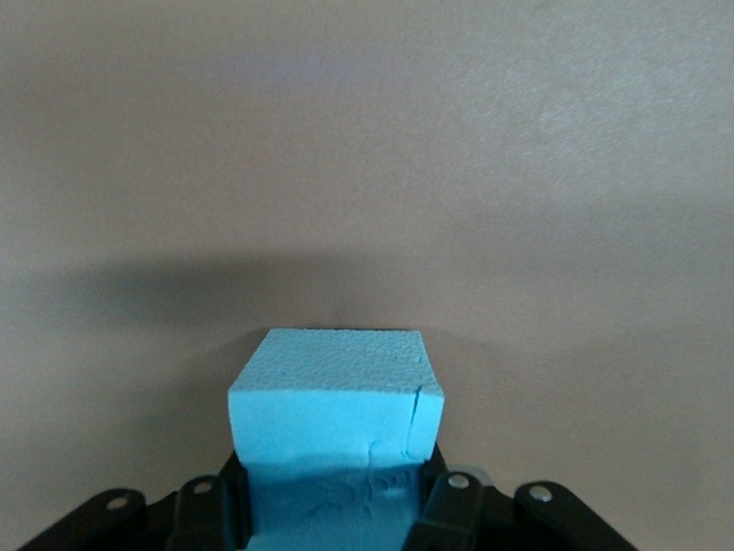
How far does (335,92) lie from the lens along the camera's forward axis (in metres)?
0.172

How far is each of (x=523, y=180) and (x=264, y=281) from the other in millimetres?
113

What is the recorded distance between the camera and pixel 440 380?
0.631 feet

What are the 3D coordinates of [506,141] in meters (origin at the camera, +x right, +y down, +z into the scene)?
(0.053, -0.053, 0.173)

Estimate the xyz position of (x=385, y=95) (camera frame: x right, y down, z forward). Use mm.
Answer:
(6, -70, 172)

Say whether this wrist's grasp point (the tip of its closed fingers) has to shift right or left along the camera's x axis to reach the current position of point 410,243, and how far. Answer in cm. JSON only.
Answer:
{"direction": "right", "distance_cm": 2.7}

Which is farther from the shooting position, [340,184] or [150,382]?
[150,382]

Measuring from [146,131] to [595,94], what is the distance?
6.99 inches

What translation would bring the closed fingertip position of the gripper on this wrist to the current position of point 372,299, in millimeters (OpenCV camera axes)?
(12, -51, 23)

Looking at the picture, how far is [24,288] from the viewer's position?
194 mm

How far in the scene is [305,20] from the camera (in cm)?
16.8

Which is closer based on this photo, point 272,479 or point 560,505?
point 560,505

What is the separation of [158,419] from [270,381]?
0.111m

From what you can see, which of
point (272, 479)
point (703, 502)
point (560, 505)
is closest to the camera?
point (560, 505)

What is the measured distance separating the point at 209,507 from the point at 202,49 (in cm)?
16.1

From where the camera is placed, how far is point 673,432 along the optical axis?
0.191m

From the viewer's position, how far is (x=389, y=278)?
0.607 ft

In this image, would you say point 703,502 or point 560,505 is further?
point 703,502

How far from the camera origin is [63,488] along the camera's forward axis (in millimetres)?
211

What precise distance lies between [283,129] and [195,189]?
0.146 ft

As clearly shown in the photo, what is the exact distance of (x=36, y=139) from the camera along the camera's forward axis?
0.181 meters

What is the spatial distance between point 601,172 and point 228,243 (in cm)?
15.3

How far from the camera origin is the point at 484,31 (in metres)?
0.166

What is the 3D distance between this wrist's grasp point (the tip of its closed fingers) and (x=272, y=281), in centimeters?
6.9

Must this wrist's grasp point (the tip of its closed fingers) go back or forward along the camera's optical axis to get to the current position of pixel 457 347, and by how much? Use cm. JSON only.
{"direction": "forward", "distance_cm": 2.5}

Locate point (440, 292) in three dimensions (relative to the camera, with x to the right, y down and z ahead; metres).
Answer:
(0.030, 0.006, 0.185)

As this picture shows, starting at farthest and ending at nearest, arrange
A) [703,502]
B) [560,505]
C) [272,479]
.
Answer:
[703,502], [272,479], [560,505]
